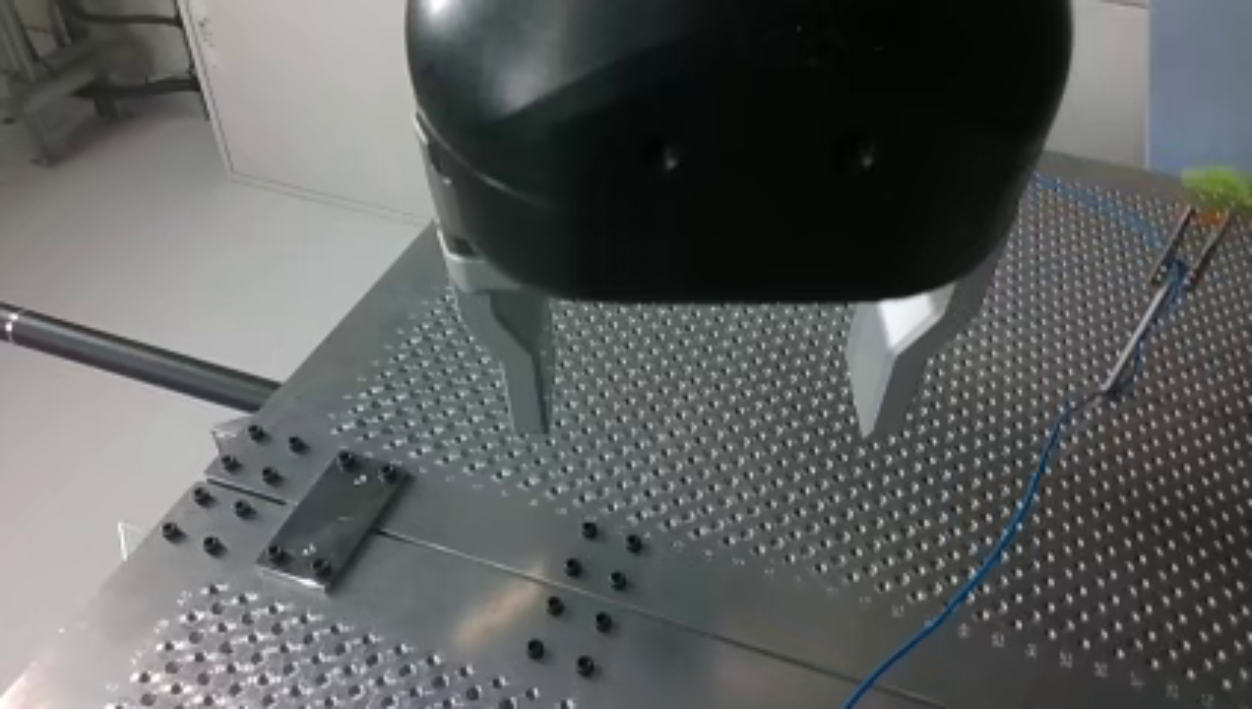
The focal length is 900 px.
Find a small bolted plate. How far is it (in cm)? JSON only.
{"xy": [305, 553], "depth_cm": 54.5}
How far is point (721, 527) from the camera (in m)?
0.587
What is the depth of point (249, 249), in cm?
193.2
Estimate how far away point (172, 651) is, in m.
0.498
